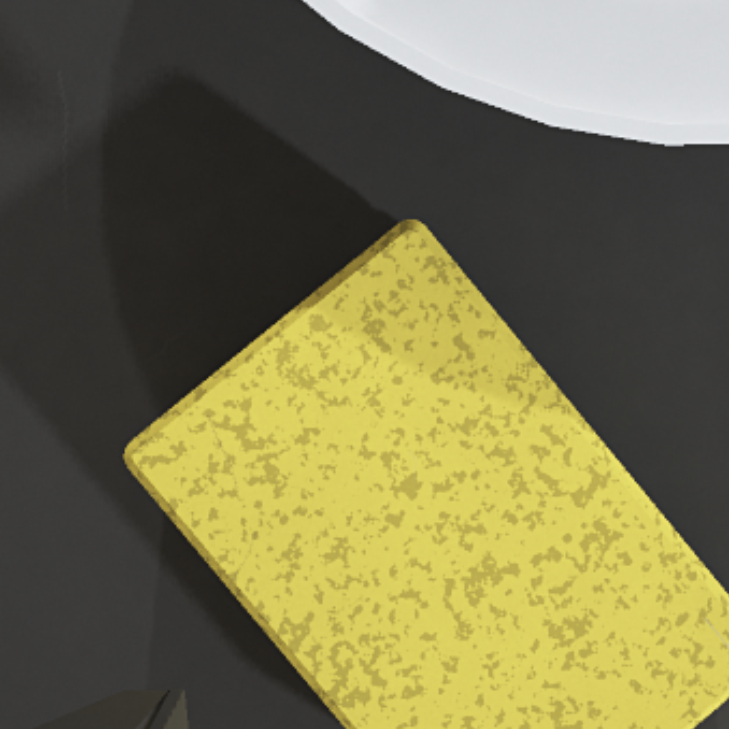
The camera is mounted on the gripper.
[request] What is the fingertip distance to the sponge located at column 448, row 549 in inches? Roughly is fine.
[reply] 2 inches
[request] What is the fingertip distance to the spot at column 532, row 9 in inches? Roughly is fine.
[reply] 5 inches
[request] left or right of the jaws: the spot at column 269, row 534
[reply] left
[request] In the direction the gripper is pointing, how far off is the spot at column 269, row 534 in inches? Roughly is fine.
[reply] 2 inches
